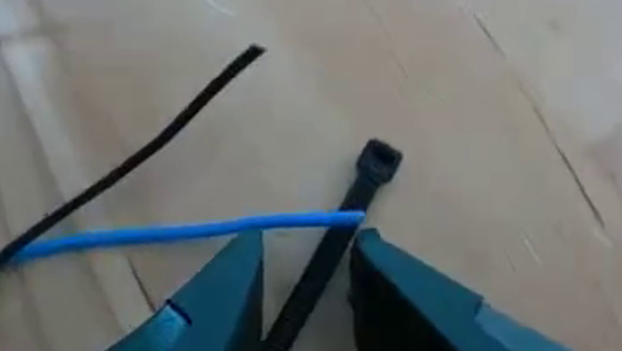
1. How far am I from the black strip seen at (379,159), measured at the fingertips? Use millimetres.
24 millimetres.
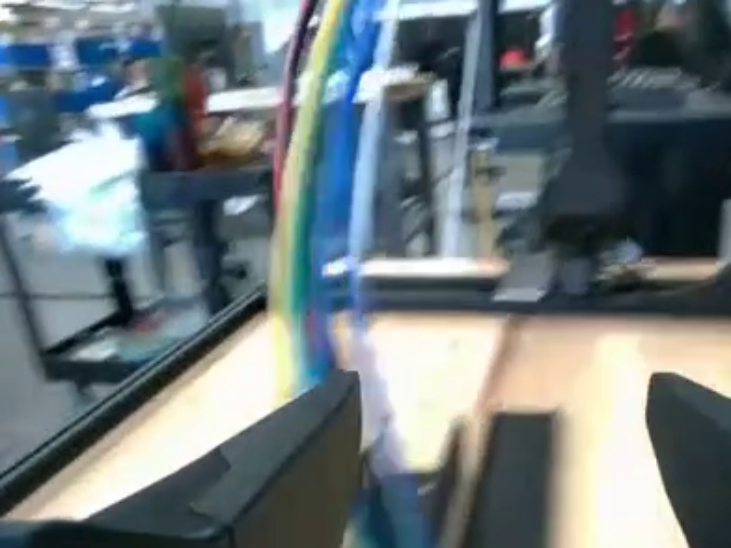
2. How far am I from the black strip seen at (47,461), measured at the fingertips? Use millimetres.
438 millimetres.
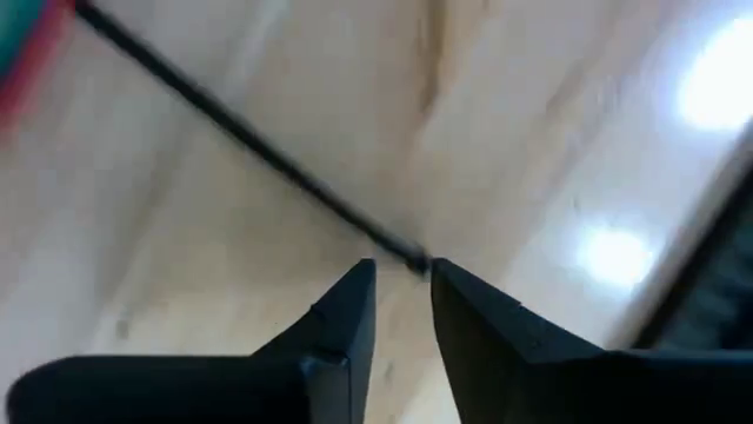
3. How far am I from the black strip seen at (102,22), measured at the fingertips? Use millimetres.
94 millimetres.
